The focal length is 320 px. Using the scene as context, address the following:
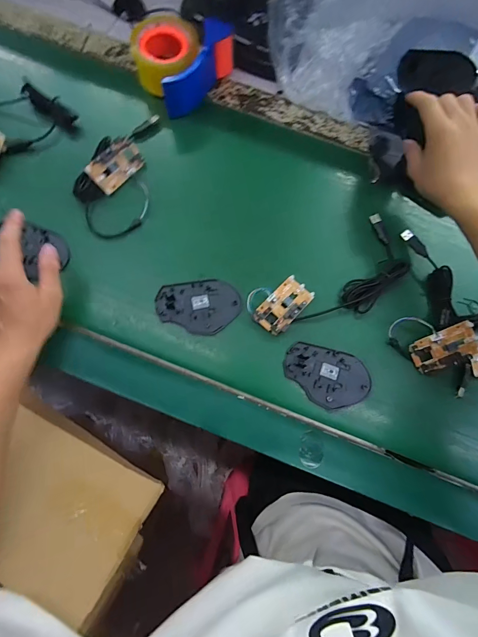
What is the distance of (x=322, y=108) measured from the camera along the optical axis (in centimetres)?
51.0

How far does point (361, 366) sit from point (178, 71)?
499 mm

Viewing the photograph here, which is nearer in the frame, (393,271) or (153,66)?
(393,271)

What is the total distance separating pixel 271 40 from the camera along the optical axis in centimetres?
49.4

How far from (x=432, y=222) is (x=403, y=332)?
0.176 m

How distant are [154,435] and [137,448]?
0.089 metres

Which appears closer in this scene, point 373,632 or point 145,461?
point 373,632

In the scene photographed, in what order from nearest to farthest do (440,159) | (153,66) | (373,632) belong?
1. (373,632)
2. (440,159)
3. (153,66)

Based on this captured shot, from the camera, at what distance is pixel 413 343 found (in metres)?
0.415

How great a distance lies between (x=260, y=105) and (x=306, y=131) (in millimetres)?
87

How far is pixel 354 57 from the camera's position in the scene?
42.9cm

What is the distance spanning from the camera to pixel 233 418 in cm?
40.3

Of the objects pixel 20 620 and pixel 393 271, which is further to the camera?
pixel 393 271

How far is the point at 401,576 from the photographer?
0.430 m

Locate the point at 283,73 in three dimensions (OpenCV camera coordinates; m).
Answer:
(0.070, -0.388, 0.510)

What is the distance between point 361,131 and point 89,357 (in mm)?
528

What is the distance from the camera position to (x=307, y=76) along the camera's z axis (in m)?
0.498

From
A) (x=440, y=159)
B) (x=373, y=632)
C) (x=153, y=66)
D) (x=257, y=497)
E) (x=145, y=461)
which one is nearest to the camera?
(x=373, y=632)

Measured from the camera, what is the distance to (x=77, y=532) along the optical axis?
1.190 ft

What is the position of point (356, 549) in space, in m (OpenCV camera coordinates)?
(0.168, 0.331, 0.461)

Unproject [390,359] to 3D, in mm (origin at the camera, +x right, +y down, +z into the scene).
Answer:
(201, 54, 427)

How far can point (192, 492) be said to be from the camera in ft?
3.287

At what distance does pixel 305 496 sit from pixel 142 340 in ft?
1.217
